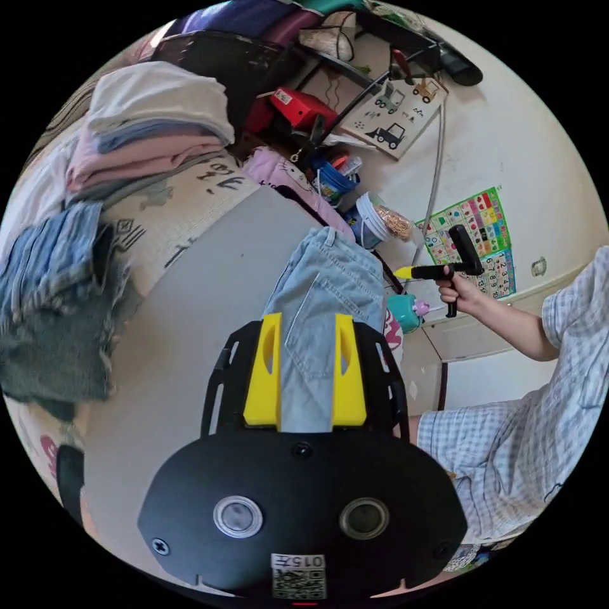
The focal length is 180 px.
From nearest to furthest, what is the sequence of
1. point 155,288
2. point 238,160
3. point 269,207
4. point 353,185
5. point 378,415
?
point 378,415 < point 155,288 < point 269,207 < point 238,160 < point 353,185

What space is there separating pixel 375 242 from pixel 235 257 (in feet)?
3.67

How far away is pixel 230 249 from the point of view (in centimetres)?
30.9

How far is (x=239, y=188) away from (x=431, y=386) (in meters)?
2.78

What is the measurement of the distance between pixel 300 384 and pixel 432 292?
188.0 centimetres

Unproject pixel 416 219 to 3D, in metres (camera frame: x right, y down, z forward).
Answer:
(0.864, -0.719, 1.151)

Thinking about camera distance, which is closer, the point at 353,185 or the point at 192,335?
the point at 192,335

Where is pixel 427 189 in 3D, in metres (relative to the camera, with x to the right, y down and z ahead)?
(0.869, -0.879, 0.935)

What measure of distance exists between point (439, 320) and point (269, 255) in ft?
7.35

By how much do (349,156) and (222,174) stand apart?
94.7 cm

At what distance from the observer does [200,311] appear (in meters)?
0.26

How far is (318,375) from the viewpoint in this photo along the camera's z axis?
314 mm

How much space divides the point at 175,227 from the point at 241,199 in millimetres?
166

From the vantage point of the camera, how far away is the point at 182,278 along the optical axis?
0.821ft

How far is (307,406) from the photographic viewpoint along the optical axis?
29.0 centimetres

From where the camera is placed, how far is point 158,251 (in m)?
0.23

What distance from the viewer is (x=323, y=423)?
0.967ft

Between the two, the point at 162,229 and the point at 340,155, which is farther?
the point at 340,155

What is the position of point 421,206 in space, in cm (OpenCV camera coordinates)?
(86.6, -79.0, 105.2)

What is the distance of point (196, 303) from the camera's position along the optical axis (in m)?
0.26

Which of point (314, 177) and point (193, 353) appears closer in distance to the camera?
point (193, 353)

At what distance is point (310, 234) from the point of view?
40.6 cm

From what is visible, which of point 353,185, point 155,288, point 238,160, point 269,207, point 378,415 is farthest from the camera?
point 353,185
